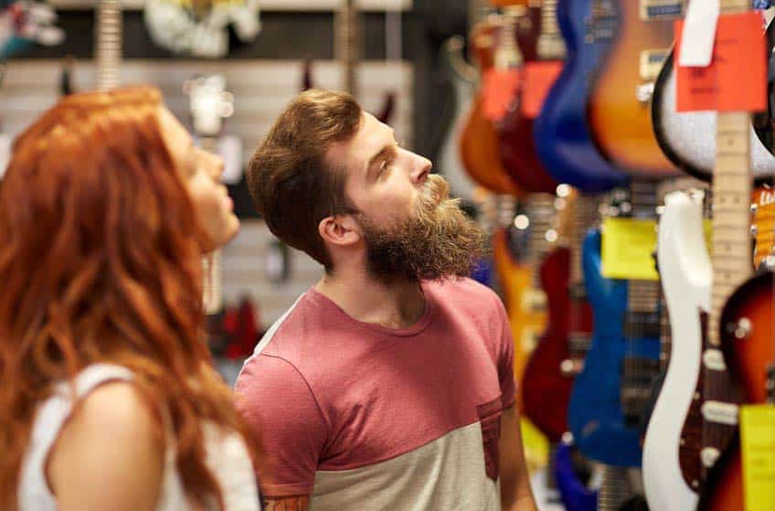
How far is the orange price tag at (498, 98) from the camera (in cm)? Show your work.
Opposite edges: (502, 68), (496, 122)
Physical size ~ 17.0 cm
Apparent size = sqrt((502 - 496)**2 + (122 - 68)**2) = 54 px
Focal length ~ 1250 px
Depth = focal length * physical size / apparent size = 1250 * 17.0 / 54 = 393.5 cm
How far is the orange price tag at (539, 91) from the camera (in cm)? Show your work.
Opposite edges: (557, 60), (526, 116)
Physical size ~ 18.3 cm
Apparent size = sqrt((557 - 526)**2 + (116 - 60)**2) = 64 px
Depth = focal length * physical size / apparent size = 1250 * 18.3 / 64 = 357.4 cm
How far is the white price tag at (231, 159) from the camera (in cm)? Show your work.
Opposite edges: (229, 135), (232, 184)
Physical size ~ 22.4 cm
Apparent size = sqrt((232 - 229)**2 + (184 - 135)**2) = 49 px
Depth = focal length * physical size / apparent size = 1250 * 22.4 / 49 = 571.4 cm
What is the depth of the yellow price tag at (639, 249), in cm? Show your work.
Opposite edges: (600, 240), (709, 244)
Physical size ~ 21.9 cm
Apparent size = sqrt((709 - 600)**2 + (244 - 240)**2) = 109 px
Depth = focal length * physical size / apparent size = 1250 * 21.9 / 109 = 251.1 cm
